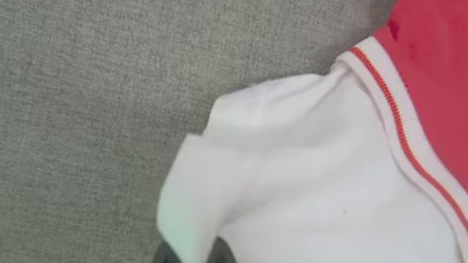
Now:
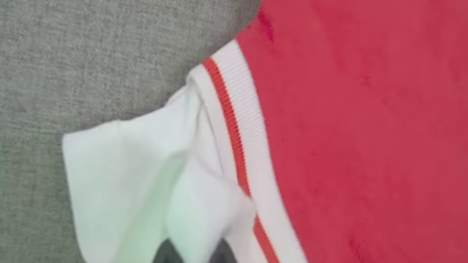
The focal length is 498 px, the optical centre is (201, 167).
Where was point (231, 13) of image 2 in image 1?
[369, 18]
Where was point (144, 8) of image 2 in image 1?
[300, 11]
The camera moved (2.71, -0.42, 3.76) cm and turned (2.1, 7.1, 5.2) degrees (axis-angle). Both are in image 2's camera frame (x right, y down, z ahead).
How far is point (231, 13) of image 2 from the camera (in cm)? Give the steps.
In image 1: (369, 18)
Lens distortion: small
Without the rotation = (369, 18) rotated by (-2.1, -7.1, -5.2) degrees = (289, 31)
Shift in x = 289 - 231 = 58 px
Pixels from centre = 289 - 201 = 88 px
Depth = (focal length · move right - pixels from centre · move ahead) / shift = (498 · 2.71 - 88 · 3.76) / 58 = (1349.58 - 330.88) / 58 = 1018.7 / 58 = 17.6 cm
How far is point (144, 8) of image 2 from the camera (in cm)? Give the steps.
In image 1: (300, 11)
Lens distortion: small
Without the rotation = (300, 11) rotated by (-2.1, -7.1, -5.2) degrees = (223, 28)
Shift in x = 223 - 144 = 79 px
Pixels from centre = 223 - 201 = 22 px
Depth = (focal length · move right - pixels from centre · move ahead) / shift = (498 · 2.71 - 22 · 3.76) / 79 = (1349.58 - 82.72) / 79 = 1266.86 / 79 = 16.0 cm
